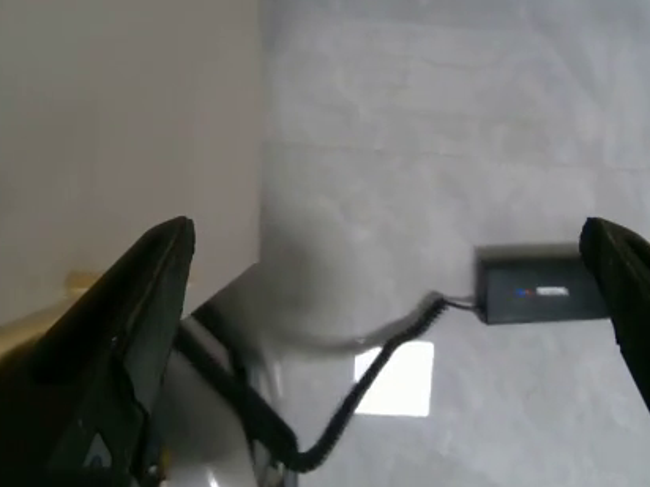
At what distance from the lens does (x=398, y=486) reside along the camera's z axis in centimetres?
82.1

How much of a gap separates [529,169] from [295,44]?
397 millimetres

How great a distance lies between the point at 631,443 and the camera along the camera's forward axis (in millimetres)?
811

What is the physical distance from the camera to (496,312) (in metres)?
0.753

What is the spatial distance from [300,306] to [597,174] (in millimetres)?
507

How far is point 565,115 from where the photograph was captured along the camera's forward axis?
0.773 m

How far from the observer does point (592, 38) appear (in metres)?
0.749

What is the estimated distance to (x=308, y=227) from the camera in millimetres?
788

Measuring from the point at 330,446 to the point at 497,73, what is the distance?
2.048 feet

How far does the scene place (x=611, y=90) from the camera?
771 millimetres

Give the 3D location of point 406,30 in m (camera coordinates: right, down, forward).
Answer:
(0.117, -0.305, 0.735)

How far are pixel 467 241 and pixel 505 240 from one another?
0.196 feet

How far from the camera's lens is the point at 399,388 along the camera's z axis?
807 millimetres

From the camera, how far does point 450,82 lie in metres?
0.757

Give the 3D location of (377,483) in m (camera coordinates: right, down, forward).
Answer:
(0.085, 0.382, 0.820)

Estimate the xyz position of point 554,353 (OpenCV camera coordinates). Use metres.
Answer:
(0.365, 0.176, 0.802)

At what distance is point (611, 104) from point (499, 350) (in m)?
0.421

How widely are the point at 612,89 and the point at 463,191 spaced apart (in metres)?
0.280
